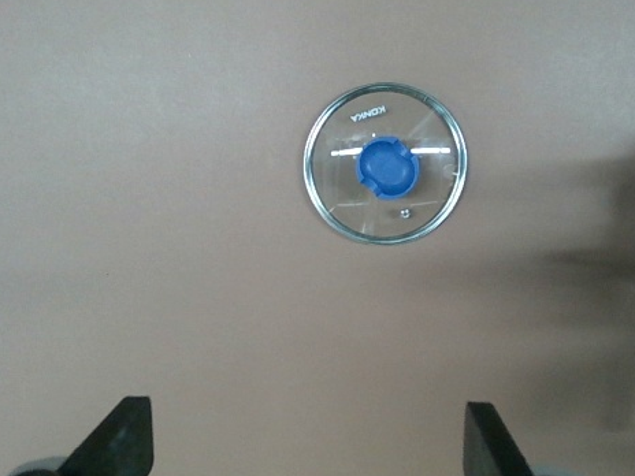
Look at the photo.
* **the blue knob located at column 387, row 167 grip opening:** 6.1 cm
* **depth to the blue knob located at column 387, row 167:** 51.4 cm
